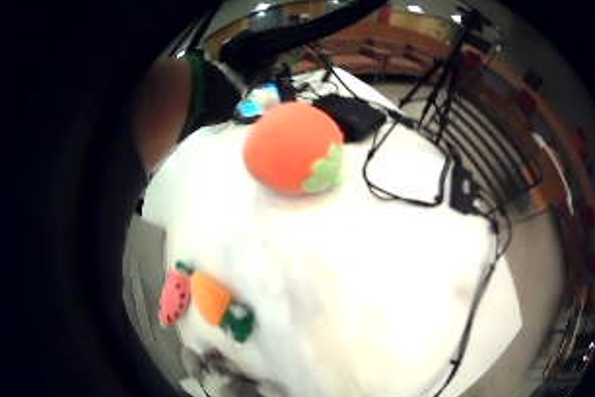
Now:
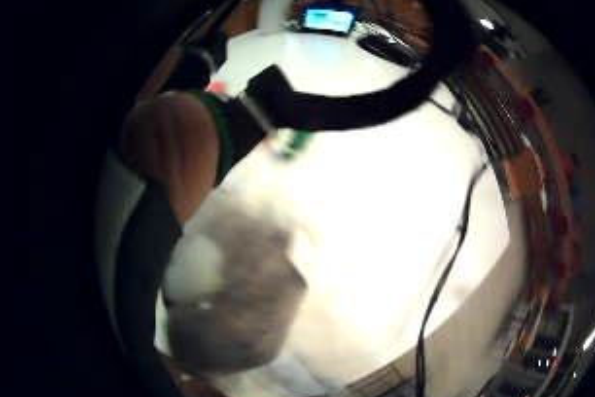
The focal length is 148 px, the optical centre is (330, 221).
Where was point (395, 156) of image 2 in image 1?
[320, 334]
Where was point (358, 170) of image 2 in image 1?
[282, 350]
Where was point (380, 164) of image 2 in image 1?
[302, 344]
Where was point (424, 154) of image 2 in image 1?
[363, 320]
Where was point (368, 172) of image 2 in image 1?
[290, 351]
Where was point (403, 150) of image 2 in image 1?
[331, 325]
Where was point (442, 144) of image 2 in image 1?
[401, 289]
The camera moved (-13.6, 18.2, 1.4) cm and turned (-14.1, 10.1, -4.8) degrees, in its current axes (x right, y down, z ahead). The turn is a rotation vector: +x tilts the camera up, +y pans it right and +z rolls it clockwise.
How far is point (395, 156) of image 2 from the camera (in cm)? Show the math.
In image 1: (320, 334)
Lens distortion: too large to triangulate
Depth by eye ≈ 16.7 cm
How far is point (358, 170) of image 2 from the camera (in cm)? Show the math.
In image 1: (282, 350)
Lens distortion: too large to triangulate
Depth by eye ≈ 15.5 cm
